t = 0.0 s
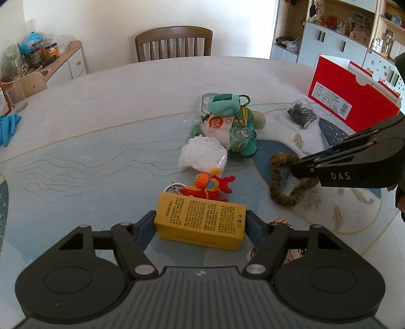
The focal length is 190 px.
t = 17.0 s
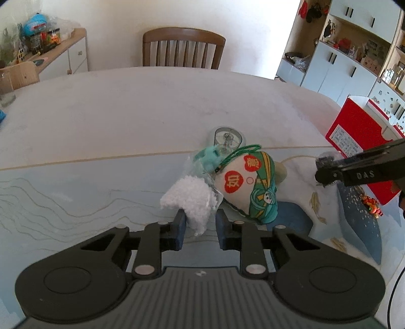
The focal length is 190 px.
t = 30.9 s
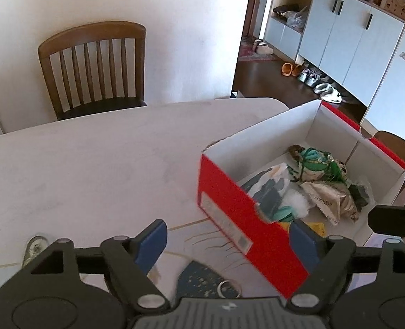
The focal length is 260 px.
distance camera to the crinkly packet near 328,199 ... 37 centimeters
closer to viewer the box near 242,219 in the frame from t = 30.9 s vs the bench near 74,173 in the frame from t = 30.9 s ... the box
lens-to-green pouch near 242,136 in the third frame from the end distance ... 20 centimeters
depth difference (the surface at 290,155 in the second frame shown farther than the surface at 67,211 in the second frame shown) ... 12 centimeters
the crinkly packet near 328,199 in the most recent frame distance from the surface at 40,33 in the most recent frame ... 117 centimeters
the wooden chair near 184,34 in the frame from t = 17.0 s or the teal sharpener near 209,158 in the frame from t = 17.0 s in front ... the teal sharpener
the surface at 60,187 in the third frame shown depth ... 39 centimeters
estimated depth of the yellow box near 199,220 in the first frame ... 13 centimeters
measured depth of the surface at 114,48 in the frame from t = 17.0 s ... 83 centimeters
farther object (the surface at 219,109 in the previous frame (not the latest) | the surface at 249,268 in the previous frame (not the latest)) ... the surface at 219,109 in the previous frame (not the latest)
